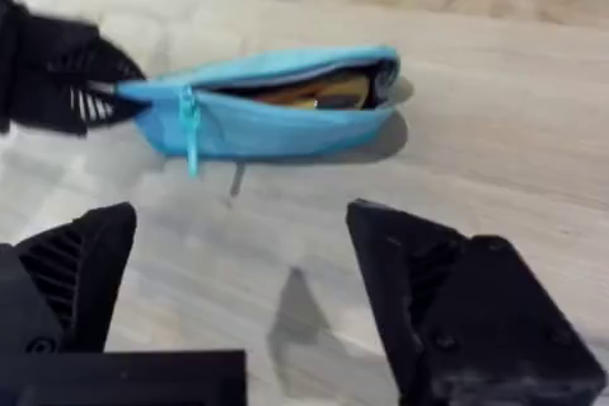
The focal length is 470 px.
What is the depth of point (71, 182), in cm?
48.3
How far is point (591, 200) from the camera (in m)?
0.32
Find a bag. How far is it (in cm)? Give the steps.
Pixel: (205, 121)
Edge pixels: (139, 128), (389, 88)
Span in the image = sqrt((389 - 139)^2 + (128 - 88)^2) = 253 px
Real span: about 21.1 cm
Depth = focal length * real span / span in the image = 470 * 21.1 / 253 = 39.2 cm
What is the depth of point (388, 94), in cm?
38.9
